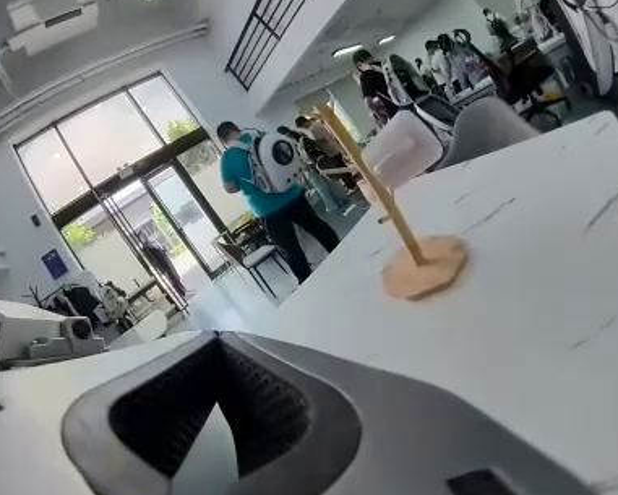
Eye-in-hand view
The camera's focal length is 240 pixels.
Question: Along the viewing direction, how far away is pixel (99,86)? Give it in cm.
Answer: 278.8 cm from the camera.

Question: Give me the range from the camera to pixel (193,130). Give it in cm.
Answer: 411.6 cm.

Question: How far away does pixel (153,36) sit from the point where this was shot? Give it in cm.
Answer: I'd estimate 305.7 cm.

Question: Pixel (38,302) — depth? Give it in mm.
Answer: Estimated at 2020 mm.

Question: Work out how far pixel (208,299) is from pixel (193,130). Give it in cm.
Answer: It comes to 329.3 cm.

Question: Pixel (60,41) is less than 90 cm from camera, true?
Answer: No

